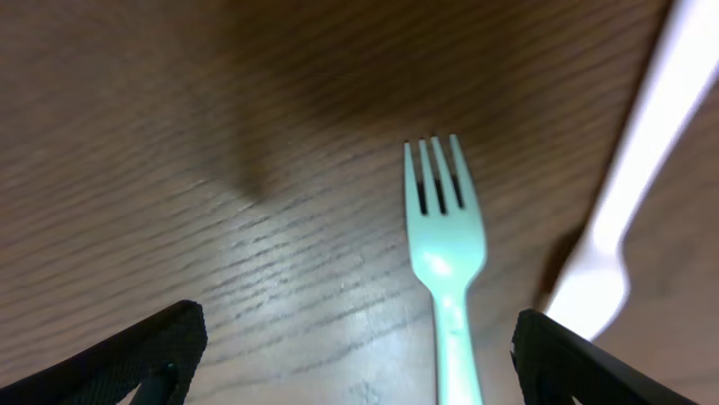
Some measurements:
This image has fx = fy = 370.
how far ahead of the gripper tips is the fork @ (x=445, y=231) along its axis around 4.1 cm
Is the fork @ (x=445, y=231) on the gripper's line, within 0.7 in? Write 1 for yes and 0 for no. 0
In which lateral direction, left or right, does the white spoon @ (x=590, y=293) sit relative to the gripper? right
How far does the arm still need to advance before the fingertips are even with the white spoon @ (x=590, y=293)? around 3.9 cm
